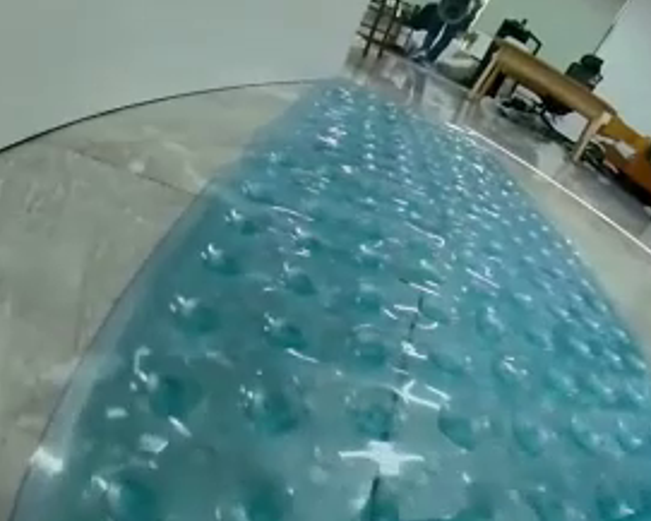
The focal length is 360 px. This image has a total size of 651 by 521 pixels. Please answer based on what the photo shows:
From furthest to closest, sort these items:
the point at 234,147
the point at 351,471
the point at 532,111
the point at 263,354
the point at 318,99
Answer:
the point at 532,111 > the point at 318,99 > the point at 234,147 > the point at 263,354 > the point at 351,471

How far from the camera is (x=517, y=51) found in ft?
6.922

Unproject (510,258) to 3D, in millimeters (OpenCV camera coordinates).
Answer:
(180, -10, 338)

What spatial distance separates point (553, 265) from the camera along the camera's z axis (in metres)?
0.365

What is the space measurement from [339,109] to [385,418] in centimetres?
56.7

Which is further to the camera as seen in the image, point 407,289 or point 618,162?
point 618,162

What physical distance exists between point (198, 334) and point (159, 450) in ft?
0.191

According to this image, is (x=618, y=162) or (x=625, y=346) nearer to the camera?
(x=625, y=346)

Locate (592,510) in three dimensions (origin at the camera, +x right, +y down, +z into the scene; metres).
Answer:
(0.127, 0.125, 0.118)

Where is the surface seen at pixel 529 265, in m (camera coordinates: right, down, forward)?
(0.205, -0.004, 0.340)

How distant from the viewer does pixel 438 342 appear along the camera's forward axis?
0.670 ft

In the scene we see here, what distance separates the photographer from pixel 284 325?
0.191 meters

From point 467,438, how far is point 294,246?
16.3 centimetres

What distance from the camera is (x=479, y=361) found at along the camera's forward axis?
0.198 metres

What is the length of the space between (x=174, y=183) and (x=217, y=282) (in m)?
0.117

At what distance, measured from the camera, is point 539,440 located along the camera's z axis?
0.501ft

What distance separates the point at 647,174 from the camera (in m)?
2.624

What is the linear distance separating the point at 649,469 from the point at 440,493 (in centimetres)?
16.6

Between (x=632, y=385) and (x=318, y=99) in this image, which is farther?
(x=318, y=99)

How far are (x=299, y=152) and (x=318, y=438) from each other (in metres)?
0.316

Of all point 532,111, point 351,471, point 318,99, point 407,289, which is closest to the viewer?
point 351,471

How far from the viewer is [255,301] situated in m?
0.201

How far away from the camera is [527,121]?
9.074ft
